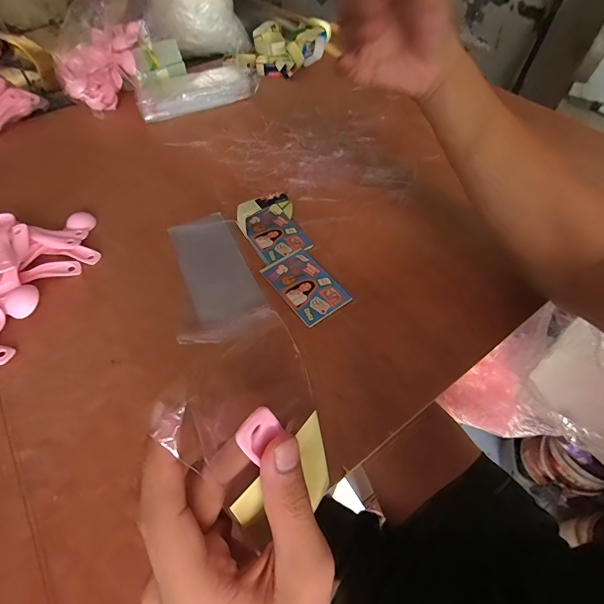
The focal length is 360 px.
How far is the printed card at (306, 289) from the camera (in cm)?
39.5
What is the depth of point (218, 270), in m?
0.41
